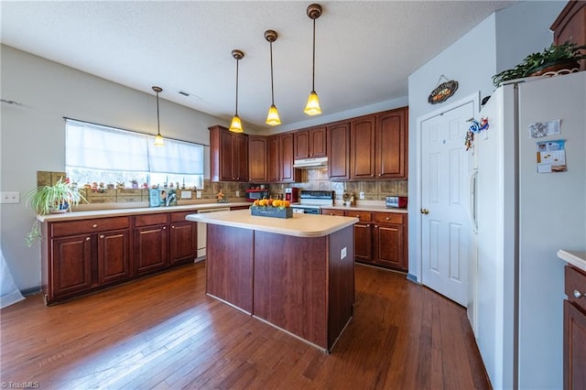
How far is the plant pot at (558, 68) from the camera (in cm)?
113.8
